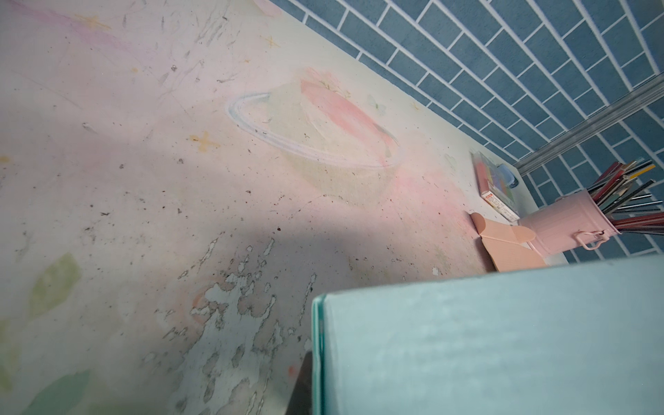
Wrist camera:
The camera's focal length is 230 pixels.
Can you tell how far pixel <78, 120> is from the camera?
0.167 metres
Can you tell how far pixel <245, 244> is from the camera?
0.187 metres
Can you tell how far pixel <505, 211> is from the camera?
0.482 metres
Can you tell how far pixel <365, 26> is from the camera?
0.456 metres
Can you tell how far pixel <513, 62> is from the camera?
0.514 metres
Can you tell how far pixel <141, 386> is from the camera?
0.124 metres
